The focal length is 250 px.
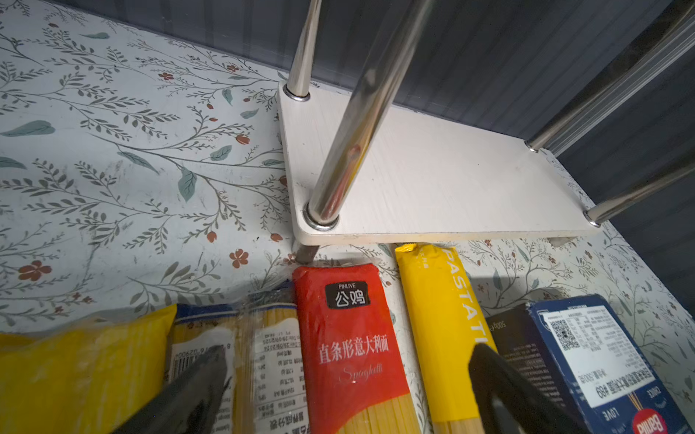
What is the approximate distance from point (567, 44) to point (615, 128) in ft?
0.910

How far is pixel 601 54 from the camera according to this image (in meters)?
0.558

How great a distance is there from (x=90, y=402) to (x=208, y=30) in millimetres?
469

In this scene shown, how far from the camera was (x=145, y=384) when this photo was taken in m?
0.143

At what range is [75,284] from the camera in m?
0.174

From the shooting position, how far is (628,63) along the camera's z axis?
354 mm

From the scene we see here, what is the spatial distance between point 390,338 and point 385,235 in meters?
0.081

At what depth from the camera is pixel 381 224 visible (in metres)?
0.223

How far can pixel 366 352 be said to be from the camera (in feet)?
0.623

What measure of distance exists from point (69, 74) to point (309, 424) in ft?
1.293

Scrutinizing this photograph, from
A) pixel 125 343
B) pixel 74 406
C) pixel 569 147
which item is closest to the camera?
pixel 74 406

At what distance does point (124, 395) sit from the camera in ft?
0.446

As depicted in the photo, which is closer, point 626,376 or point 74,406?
point 74,406

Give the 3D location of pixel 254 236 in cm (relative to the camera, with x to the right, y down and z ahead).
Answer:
(-9.0, 1.8, 24.2)

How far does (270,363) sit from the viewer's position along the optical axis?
0.167m

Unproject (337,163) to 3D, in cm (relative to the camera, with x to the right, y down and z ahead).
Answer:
(-0.6, -3.1, 15.2)

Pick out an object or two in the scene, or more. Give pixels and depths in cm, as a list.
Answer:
- red bag (349, 340): 19.1 cm

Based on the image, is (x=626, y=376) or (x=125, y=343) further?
(x=626, y=376)
